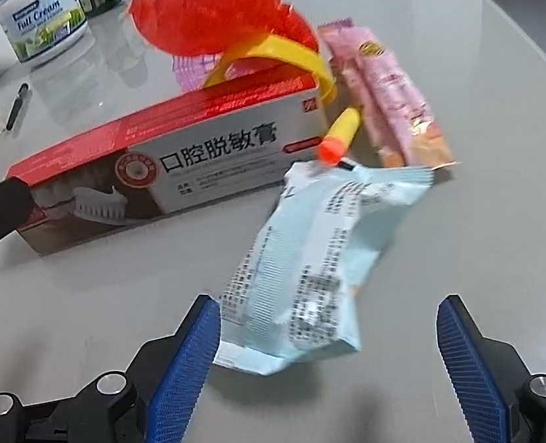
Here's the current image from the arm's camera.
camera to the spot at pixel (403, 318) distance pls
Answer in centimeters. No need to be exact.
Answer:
Somewhere near 16 cm.
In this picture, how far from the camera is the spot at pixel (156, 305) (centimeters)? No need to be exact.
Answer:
Around 20 cm.
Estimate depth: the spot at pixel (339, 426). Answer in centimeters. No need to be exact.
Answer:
I'd say 14 cm.
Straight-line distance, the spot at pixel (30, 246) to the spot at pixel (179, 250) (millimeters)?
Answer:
It comes to 138 mm.
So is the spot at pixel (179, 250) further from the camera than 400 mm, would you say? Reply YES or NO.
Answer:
NO
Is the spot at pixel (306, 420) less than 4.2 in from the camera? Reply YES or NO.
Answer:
NO
